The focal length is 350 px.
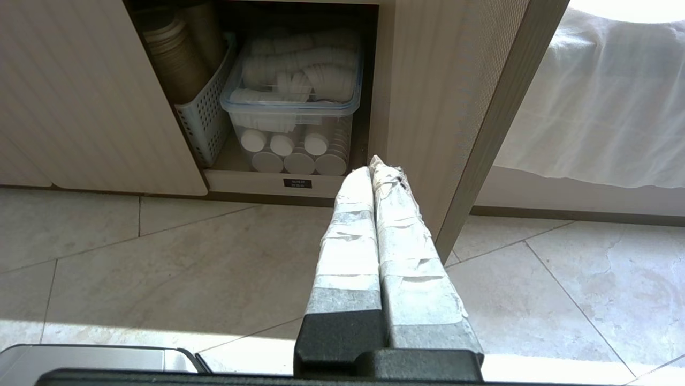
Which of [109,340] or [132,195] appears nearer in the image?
[109,340]

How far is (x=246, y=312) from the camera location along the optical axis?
742 millimetres

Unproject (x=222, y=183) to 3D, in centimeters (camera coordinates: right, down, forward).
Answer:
(-30.8, -3.0, 88.2)

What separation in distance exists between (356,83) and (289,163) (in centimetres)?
25.1

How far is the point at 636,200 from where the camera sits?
2.729ft

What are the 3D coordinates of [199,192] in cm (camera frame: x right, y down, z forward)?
(-36.8, -0.6, 88.0)

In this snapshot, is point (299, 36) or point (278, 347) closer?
point (278, 347)

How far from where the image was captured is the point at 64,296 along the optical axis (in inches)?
30.15

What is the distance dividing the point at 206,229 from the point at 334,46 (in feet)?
1.88

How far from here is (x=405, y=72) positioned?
1.398 ft

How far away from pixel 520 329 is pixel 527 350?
1.73 inches

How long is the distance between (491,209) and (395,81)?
0.60 metres

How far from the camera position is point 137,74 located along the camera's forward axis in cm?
62.0

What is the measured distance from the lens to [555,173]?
73.2cm

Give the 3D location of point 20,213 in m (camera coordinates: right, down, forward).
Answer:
(-0.862, 0.048, 0.914)

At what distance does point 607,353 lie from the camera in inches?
27.55

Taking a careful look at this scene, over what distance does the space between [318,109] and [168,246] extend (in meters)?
0.51

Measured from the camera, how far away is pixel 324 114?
27.84 inches

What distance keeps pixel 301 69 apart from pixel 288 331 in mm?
588

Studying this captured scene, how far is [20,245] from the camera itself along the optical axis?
0.85 m
